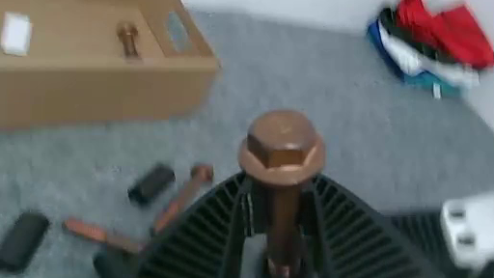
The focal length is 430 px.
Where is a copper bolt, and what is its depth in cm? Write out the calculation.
Location: (202, 174)
Edges: (154, 222), (211, 166)
Span in the image = sqrt((211 - 154)^2 + (222 - 166)^2) = 80 px
True span: about 6.5 cm
Depth = focal length * true span / span in the image = 430 * 6.5 / 80 = 34.9 cm
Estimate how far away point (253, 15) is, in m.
0.625
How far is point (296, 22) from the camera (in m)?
0.677
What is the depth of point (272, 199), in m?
0.111
